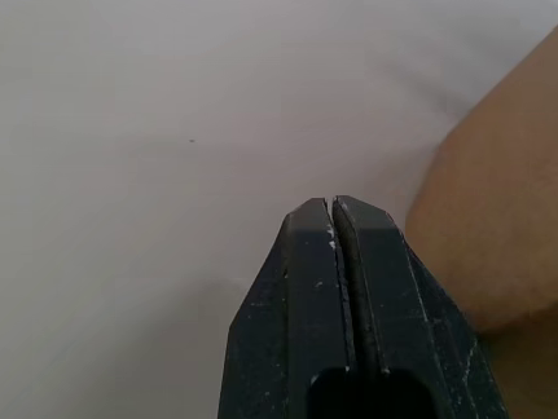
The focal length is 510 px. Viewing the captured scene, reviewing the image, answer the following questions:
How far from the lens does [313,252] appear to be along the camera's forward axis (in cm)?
7.3

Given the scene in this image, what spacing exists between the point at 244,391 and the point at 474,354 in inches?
1.07

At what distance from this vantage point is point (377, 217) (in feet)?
0.26

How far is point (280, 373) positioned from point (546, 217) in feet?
0.14

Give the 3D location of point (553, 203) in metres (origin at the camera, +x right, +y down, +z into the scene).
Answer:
(0.038, -0.001, 0.070)

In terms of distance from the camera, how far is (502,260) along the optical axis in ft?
0.24

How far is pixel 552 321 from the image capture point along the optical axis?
0.06 metres

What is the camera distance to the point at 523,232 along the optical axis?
7.1 centimetres

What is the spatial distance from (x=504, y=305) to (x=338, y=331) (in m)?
0.02

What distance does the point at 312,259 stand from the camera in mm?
71

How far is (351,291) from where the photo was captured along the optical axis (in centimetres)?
6.9

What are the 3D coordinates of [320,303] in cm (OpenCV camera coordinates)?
(0.5, 1.2, 6.5)

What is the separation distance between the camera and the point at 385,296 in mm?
64

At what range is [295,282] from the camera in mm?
68

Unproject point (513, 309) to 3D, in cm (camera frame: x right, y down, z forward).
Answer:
(3.0, 1.3, 6.6)
